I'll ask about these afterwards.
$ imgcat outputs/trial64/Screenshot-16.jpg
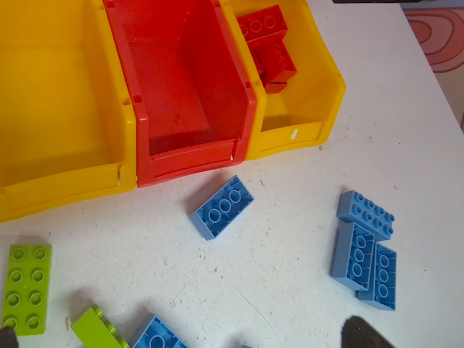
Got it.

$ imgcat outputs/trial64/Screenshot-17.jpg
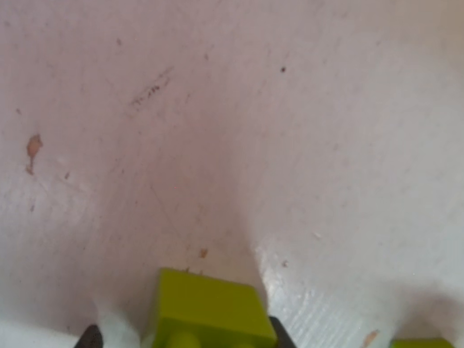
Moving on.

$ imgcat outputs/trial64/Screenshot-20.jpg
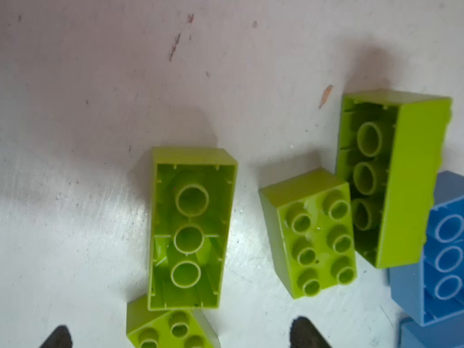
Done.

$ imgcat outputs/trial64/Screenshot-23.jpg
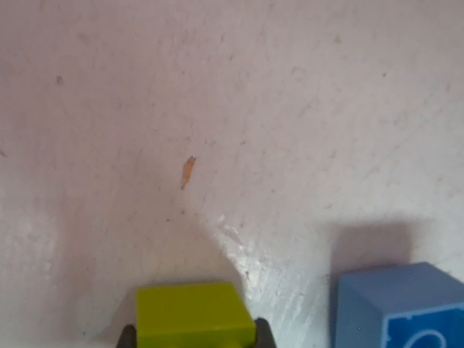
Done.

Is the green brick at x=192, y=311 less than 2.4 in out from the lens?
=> no
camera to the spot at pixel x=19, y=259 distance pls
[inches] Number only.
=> 3.2
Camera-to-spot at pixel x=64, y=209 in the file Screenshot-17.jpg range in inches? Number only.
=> 3.1
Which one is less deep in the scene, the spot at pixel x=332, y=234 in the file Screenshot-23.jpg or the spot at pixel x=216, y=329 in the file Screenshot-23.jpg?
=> spot at pixel x=216, y=329 in the file Screenshot-23.jpg
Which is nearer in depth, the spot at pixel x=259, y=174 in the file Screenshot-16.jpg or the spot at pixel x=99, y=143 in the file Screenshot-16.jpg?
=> spot at pixel x=99, y=143 in the file Screenshot-16.jpg
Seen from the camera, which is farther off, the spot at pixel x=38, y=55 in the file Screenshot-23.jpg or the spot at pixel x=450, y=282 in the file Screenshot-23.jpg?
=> spot at pixel x=450, y=282 in the file Screenshot-23.jpg
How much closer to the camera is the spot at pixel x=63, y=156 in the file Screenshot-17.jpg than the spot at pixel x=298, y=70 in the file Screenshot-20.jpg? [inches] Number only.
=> 2.4
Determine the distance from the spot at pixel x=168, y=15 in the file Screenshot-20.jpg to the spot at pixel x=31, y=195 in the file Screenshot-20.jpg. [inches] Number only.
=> 3.6
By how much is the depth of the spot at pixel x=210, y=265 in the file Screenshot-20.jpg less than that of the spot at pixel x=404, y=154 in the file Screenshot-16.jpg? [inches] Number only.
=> 15.0
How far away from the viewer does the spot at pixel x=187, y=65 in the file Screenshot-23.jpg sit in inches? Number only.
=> 3.3
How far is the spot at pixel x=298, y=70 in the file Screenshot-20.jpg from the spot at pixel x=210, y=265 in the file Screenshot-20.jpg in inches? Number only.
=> 3.4
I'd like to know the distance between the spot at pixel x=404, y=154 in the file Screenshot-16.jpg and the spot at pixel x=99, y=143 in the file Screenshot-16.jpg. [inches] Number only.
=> 17.4
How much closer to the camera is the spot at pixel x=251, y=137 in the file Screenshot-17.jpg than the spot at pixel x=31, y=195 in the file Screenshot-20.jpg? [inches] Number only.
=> 1.2
